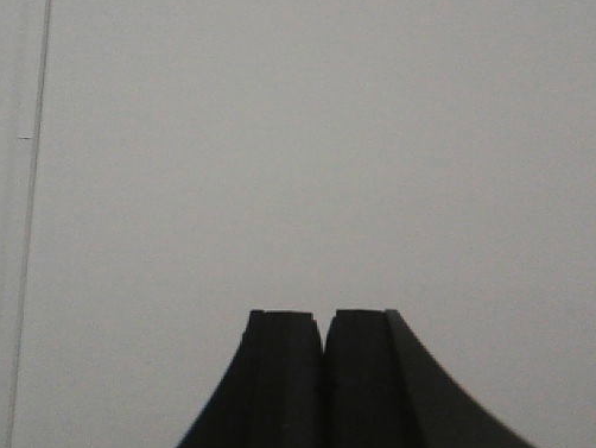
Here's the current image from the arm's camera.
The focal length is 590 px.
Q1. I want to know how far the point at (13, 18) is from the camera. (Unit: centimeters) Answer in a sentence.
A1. The distance between the lens and the point at (13, 18) is 89.7 cm.

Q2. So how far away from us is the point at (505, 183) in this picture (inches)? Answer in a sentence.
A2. From the viewpoint of this photo, the point at (505, 183) is 33.6 in away.

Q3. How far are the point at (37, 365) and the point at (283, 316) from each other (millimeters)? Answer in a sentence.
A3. Measured point to point, the point at (37, 365) and the point at (283, 316) are 897 mm apart.

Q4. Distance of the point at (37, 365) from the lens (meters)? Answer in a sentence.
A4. The distance between the lens and the point at (37, 365) is 0.896 m.

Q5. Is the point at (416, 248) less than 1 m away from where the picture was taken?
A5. yes

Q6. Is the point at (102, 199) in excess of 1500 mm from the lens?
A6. no

